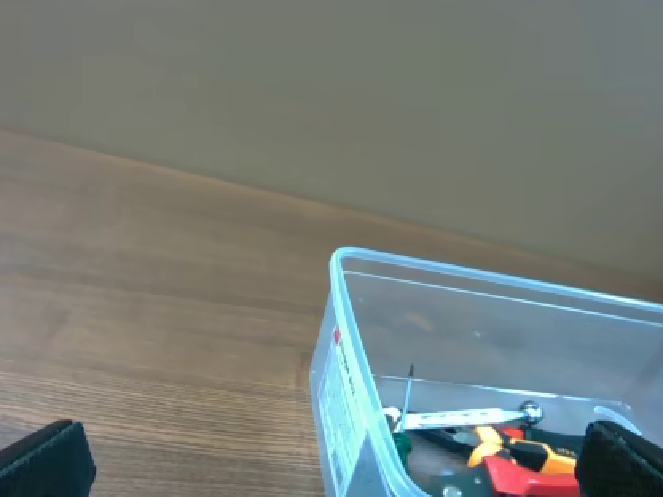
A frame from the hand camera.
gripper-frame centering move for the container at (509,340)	12.6 cm to the right, 14.8 cm down.
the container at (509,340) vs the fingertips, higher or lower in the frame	Higher.
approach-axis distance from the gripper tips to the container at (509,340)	24.9 cm.
